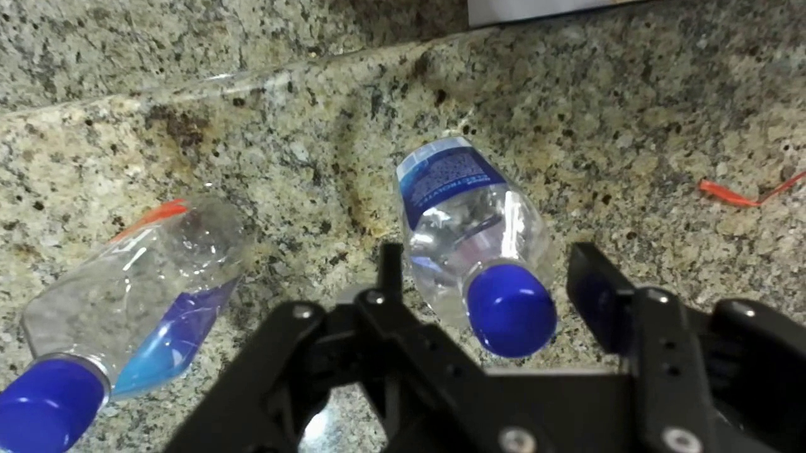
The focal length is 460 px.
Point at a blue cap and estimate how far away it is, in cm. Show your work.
Position in the image: (510, 304)
Endpoints: (481, 271), (537, 350)
Size in the image = sqrt((537 - 481)**2 + (350 - 271)**2) = 97 px
Real size ~ 3.2 cm
Distance from the camera = focal length * real size / size in the image = 460 * 3.2 / 97 = 15.2 cm
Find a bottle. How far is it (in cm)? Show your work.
Position in the image: (118, 321)
Endpoints: (73, 269), (158, 385)
Size in the image = sqrt((158 - 73)**2 + (385 - 269)**2) = 144 px
Real size ~ 6.4 cm
Distance from the camera = focal length * real size / size in the image = 460 * 6.4 / 144 = 20.4 cm
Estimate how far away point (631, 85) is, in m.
0.31
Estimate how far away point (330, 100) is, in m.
0.30
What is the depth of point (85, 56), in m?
0.38
